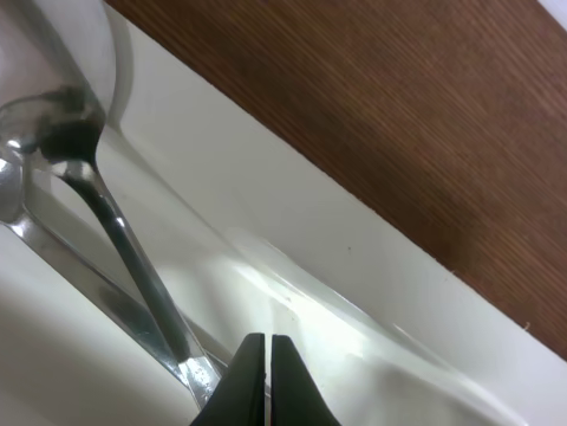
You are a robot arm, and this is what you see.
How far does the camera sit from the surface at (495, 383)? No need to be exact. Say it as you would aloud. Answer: Ten centimetres
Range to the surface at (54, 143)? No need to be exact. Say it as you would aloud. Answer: Ten centimetres
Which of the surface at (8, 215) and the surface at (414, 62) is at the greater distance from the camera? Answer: The surface at (414, 62)
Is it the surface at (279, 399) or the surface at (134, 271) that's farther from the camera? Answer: The surface at (134, 271)
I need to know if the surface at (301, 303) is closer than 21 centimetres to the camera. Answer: Yes
